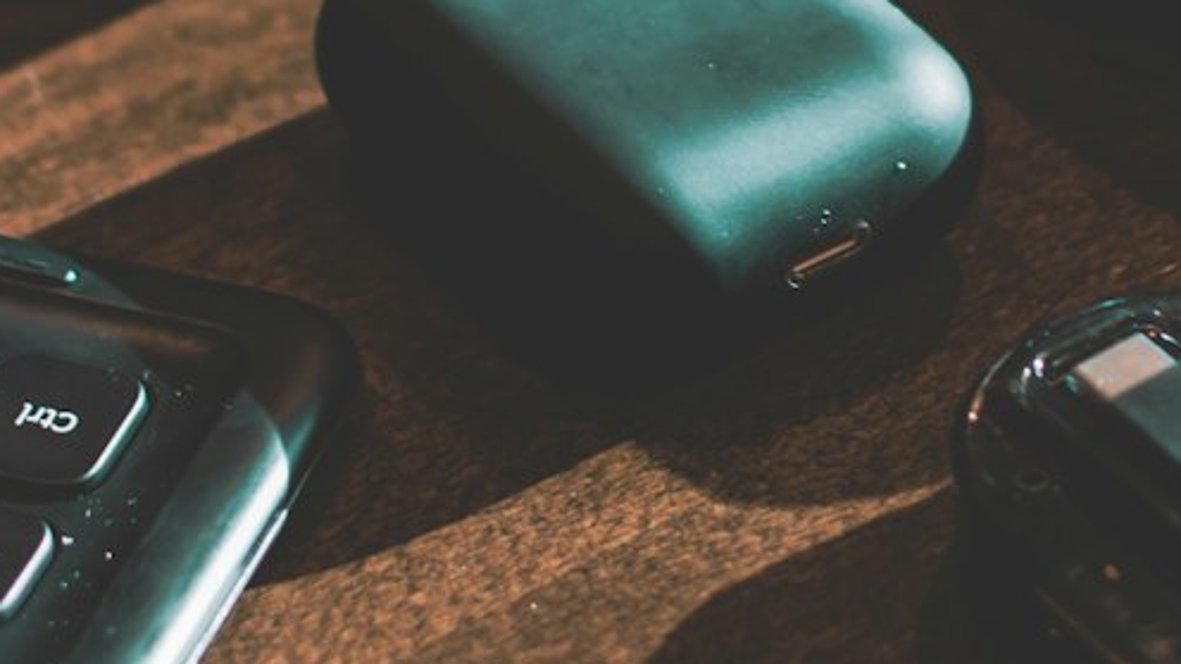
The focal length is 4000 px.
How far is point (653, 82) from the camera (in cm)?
34.0
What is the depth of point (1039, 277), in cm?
35.3
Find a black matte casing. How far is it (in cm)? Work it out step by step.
Pixel: (646, 91)
Endpoints: (325, 20), (967, 170)
Apparent size = √((967 − 325)² + (170 − 20)²) = 659 px
Real size ≈ 5.7 cm
Depth = focal length × real size / apparent size = 4000 × 5.7 / 659 = 34.6 cm
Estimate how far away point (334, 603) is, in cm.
32.9
